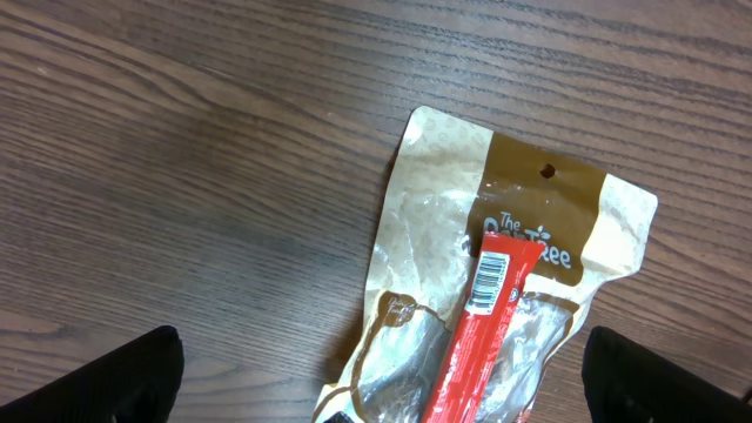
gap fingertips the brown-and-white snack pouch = 12.6 cm
